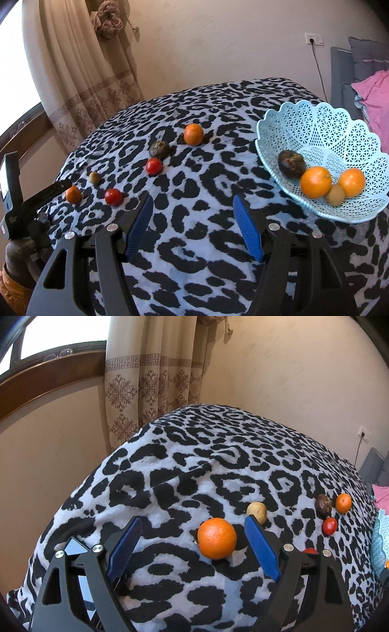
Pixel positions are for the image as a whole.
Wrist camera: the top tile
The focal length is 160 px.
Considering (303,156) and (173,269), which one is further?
(303,156)

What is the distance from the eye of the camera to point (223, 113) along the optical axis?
334mm

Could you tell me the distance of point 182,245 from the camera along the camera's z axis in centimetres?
15.6

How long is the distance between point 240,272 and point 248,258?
0.66 inches

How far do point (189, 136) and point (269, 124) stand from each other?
135 millimetres

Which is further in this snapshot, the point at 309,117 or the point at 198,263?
the point at 309,117

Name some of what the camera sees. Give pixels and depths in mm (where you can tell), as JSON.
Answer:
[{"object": "dark wrinkled fruit", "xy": [292, 163], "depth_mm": 163}, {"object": "small tan fruit", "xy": [335, 195]}]

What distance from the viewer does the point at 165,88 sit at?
1221mm

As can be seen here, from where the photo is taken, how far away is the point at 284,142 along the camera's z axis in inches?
8.33

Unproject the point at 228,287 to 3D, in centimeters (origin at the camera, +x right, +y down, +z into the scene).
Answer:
(3.3, 12.2, 10.6)

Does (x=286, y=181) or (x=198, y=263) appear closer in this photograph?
(x=198, y=263)

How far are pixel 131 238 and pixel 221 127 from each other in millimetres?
265

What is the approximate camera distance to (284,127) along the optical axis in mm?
216

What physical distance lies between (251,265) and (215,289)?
4.2 cm

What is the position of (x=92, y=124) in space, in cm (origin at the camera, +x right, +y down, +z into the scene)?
(-54.0, -17.9, 68.4)

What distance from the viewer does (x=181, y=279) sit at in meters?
0.123

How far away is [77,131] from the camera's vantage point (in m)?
0.625

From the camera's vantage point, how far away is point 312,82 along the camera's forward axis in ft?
2.906
